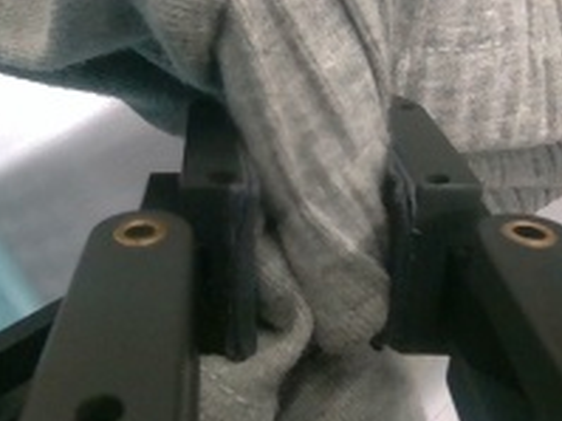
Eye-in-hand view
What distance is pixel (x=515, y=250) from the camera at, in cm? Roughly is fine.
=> 8 centimetres
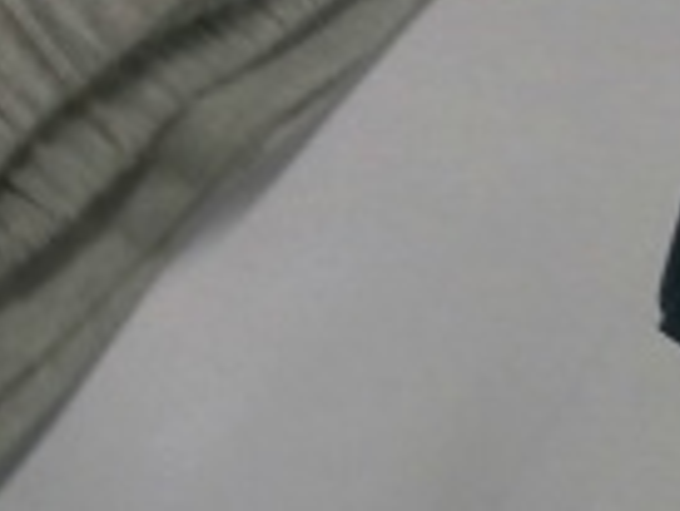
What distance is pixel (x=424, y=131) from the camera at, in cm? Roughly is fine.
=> 20 centimetres
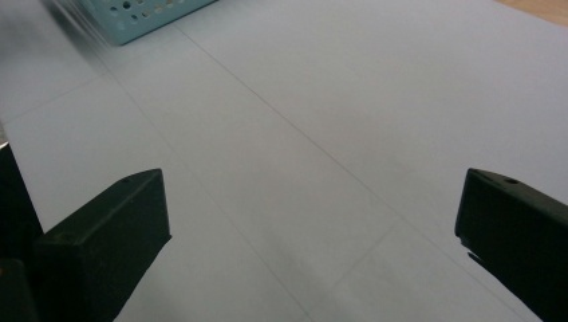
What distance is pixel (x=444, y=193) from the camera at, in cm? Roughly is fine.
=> 21 centimetres
